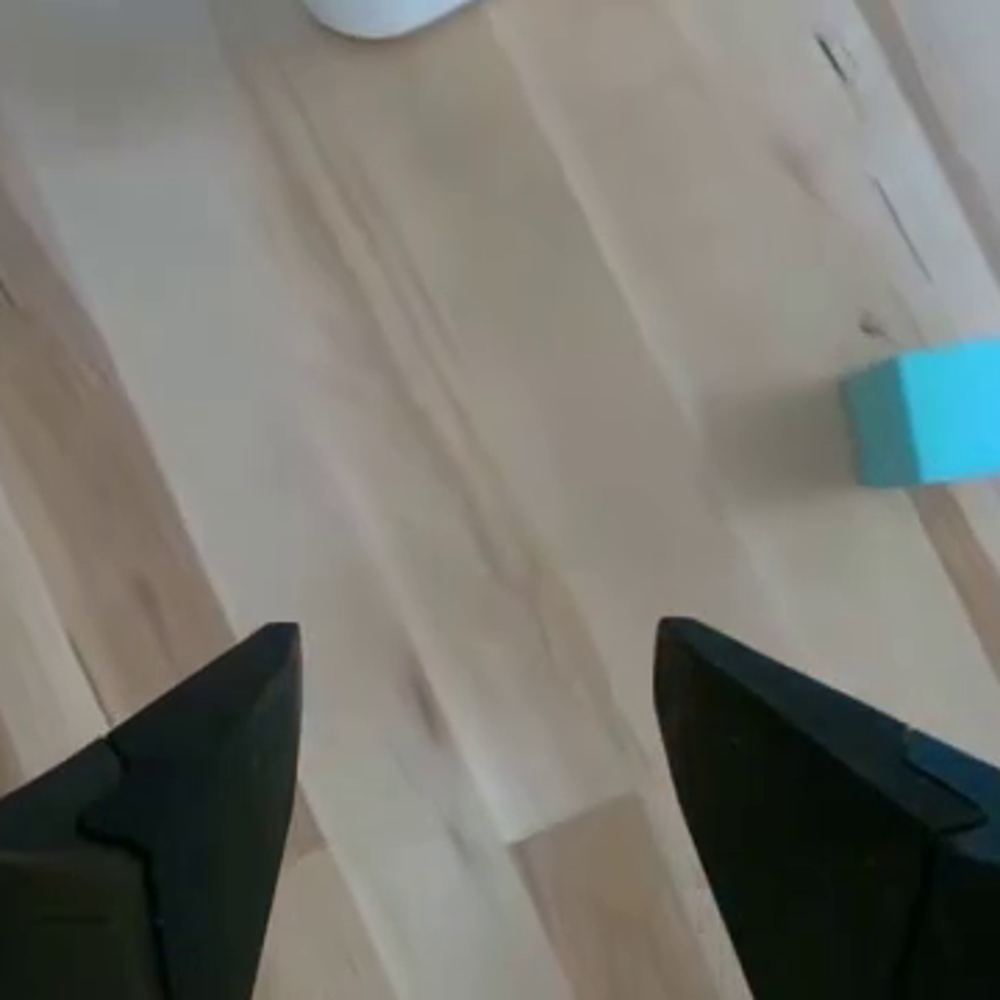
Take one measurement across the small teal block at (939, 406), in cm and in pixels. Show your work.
True size ≈ 3.1 cm
Edges: (931, 347), (950, 482)
Size in the image = √((950 - 931)² + (482 - 347)²) = 136 px
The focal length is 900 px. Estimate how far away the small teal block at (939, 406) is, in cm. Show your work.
Distance from the camera = focal length × true size / size in the image = 900 × 3.1 / 136 = 20.5 cm
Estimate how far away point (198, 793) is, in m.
0.069
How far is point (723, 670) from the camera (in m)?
0.088
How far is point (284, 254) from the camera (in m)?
0.253
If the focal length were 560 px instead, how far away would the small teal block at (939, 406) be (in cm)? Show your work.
Distance from the camera = focal length × true size / size in the image = 560 × 3.1 / 136 = 12.8 cm
